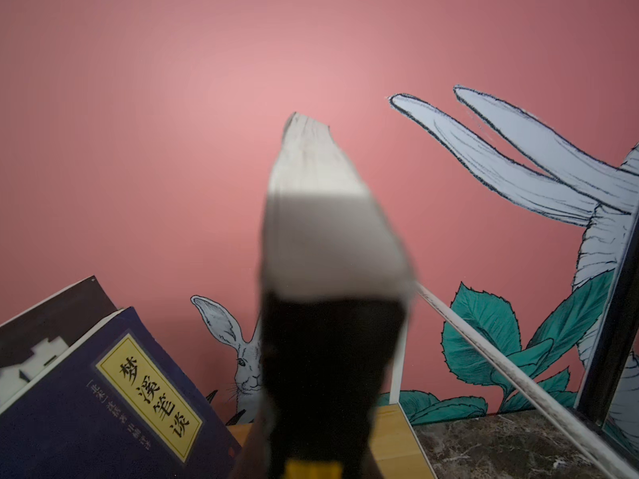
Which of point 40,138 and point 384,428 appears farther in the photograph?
point 40,138

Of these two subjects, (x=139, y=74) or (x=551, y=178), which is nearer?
(x=139, y=74)

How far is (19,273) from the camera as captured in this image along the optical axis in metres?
0.362

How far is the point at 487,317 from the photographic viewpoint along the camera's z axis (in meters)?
0.517

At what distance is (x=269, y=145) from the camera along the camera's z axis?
1.267 feet

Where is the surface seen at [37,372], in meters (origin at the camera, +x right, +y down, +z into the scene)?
(-0.161, 0.071, 0.139)

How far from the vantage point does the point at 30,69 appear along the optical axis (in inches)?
12.37

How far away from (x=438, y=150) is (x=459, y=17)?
16.2 centimetres

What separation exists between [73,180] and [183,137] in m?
0.162

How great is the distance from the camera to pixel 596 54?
42.4 cm

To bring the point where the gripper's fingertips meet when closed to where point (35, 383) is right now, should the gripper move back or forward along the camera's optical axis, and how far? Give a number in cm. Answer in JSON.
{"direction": "forward", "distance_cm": 3.2}

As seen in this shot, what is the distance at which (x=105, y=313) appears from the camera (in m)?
0.196

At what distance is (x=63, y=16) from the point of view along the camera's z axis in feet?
1.021

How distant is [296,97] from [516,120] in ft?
1.104

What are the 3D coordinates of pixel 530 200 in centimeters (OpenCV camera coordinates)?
(34.5, -5.9, 46.9)

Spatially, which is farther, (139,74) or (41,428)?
(139,74)

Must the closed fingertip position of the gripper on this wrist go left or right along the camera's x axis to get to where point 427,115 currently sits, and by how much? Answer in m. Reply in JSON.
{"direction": "right", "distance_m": 0.164}

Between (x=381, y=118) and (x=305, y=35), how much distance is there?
0.147 m

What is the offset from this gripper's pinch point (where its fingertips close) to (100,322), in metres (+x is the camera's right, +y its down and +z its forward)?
(-0.146, 0.001, 0.080)

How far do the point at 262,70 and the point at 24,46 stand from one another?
288mm

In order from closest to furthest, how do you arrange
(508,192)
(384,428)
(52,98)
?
(384,428), (52,98), (508,192)

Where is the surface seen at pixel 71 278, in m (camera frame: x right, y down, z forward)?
(-0.376, 0.055, 0.378)

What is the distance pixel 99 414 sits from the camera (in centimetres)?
14.6

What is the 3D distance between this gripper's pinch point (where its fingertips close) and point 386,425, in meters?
0.255

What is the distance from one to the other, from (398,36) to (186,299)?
476 millimetres

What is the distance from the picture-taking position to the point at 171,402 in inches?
7.52

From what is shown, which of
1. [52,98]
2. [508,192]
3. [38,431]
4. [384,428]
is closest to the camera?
[38,431]
